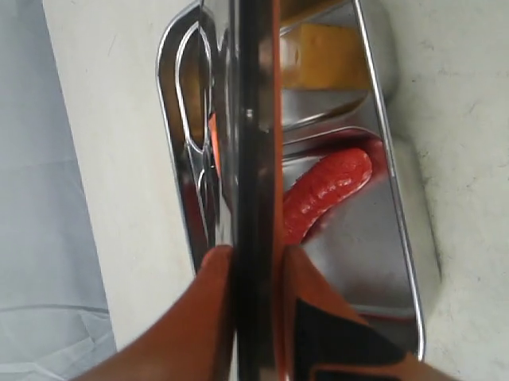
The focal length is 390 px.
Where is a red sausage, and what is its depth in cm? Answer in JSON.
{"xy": [343, 171], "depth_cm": 22.4}
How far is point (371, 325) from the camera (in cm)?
23.4
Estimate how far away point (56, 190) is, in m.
0.530
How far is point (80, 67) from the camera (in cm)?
45.3
